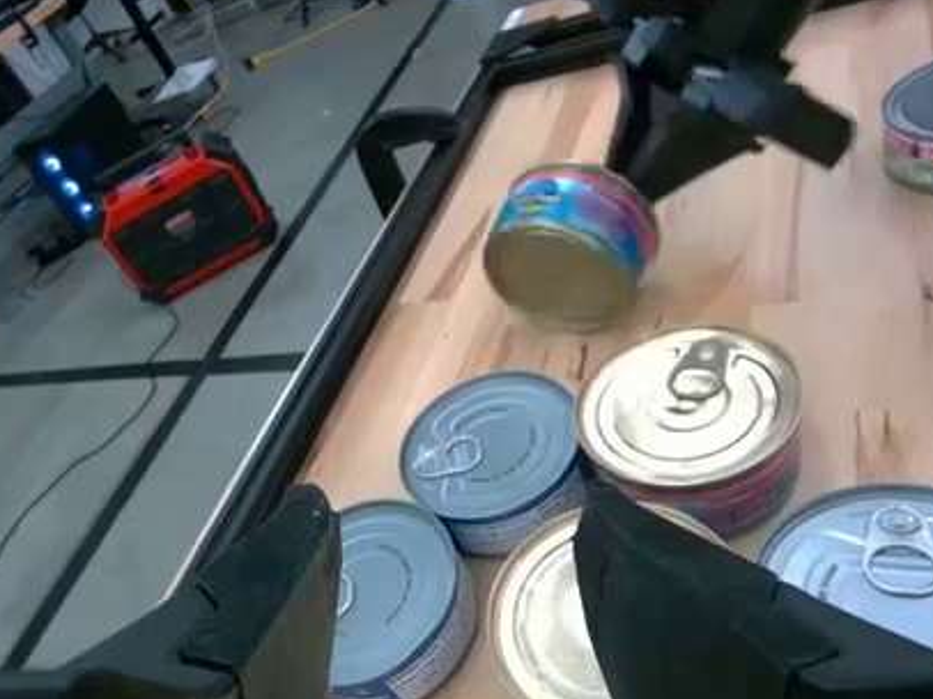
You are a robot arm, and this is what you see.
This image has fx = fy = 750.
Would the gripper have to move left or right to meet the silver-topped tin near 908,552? right
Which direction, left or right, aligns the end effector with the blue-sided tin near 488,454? right
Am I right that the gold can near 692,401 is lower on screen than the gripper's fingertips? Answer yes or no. No.
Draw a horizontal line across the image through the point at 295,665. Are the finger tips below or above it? Above.
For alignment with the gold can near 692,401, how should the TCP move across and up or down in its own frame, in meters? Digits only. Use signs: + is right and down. (0.113, 0.049)
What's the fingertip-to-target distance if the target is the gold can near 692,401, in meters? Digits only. 0.223
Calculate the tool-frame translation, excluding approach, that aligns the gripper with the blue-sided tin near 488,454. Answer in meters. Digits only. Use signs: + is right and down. (0.035, 0.086)
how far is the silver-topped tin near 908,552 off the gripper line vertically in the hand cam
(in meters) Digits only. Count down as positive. 0.072
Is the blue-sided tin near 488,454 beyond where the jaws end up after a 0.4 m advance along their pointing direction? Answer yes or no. No.
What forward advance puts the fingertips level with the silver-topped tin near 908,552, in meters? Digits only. 0.108
